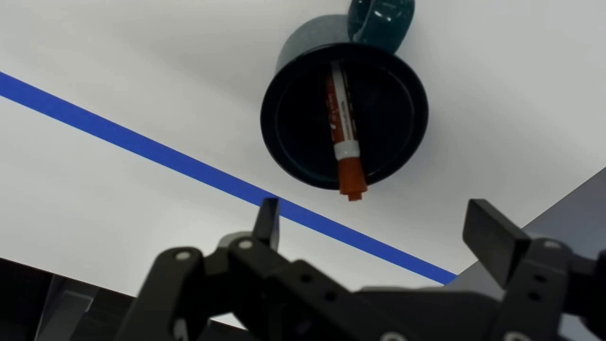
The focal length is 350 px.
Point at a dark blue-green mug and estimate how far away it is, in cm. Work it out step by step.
Location: (356, 38)
Opposite edges: (262, 105), (421, 84)
Size in the image = sqrt((421 - 262)**2 + (105 - 84)**2) = 160 px
Real size ~ 9.3 cm
Distance = focal length * real size / size in the image = 350 * 9.3 / 160 = 20.3 cm
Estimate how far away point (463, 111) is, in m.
0.311
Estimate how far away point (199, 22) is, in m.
0.266
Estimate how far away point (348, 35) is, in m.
0.202
